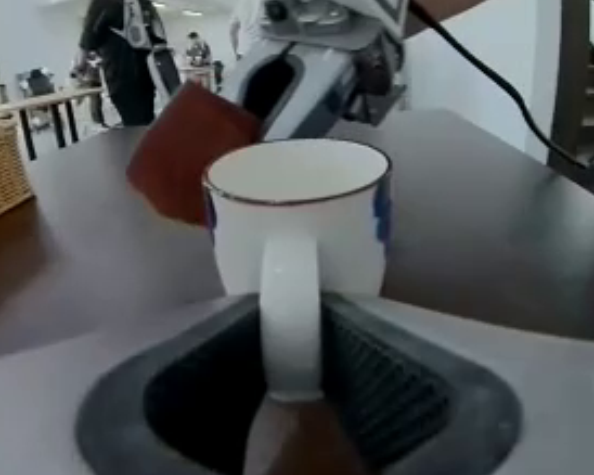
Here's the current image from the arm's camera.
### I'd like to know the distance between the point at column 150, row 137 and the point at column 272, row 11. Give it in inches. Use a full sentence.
The point at column 150, row 137 and the point at column 272, row 11 sit about 4.8 in from each other.

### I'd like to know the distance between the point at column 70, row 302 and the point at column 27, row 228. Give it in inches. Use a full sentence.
The point at column 70, row 302 and the point at column 27, row 228 sit about 6.1 in from each other.

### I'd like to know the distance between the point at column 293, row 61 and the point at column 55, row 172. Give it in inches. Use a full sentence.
The point at column 293, row 61 and the point at column 55, row 172 sit about 17.8 in from each other.

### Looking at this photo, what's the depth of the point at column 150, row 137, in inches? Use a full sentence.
The estimated depth of the point at column 150, row 137 from the camera is 6.6 in.

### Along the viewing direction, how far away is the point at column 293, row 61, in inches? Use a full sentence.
Seen from the camera, the point at column 293, row 61 lies at a depth of 7.5 in.

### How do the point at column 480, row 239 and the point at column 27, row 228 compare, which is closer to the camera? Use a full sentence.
Out of the point at column 480, row 239 and the point at column 27, row 228, closest to the camera is the point at column 480, row 239.

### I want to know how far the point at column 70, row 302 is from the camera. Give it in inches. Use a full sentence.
Looking through the camera, the point at column 70, row 302 is about 8.0 in away.

